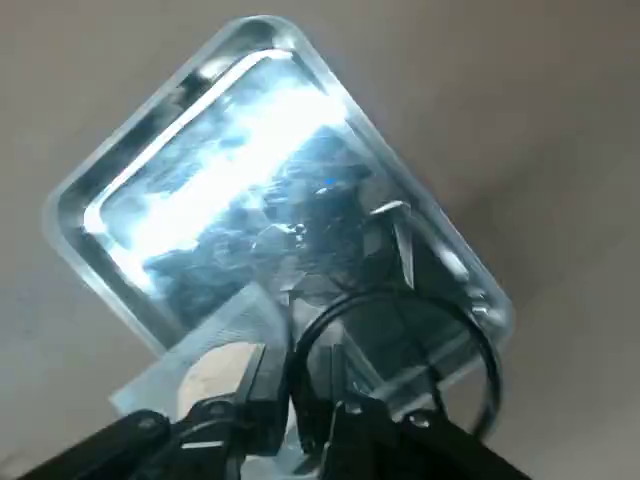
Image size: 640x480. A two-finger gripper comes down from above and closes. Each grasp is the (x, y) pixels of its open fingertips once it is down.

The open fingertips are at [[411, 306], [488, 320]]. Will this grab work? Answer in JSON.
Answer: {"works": false, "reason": "blocked"}

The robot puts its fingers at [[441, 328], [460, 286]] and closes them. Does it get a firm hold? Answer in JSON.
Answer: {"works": true}

